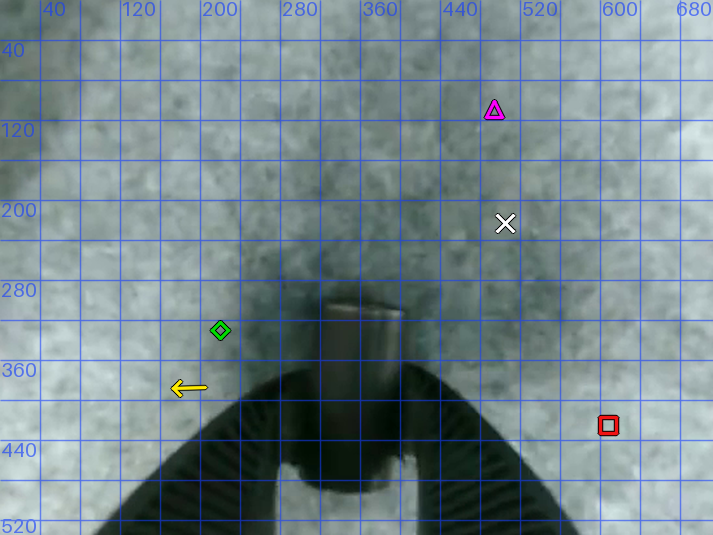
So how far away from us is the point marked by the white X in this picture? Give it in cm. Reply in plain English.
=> Its depth is about 11.7 cm.
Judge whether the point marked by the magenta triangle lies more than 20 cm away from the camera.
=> No
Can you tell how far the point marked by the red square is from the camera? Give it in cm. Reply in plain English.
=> It's roughly 12.1 cm from the lens.
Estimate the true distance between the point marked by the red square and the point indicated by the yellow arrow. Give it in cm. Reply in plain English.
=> About 9.0 cm apart.
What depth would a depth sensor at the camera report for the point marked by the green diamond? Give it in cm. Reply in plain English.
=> The depth is 11.8 cm.
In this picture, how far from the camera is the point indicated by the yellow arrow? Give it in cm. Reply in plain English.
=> It's about 11.9 cm away.
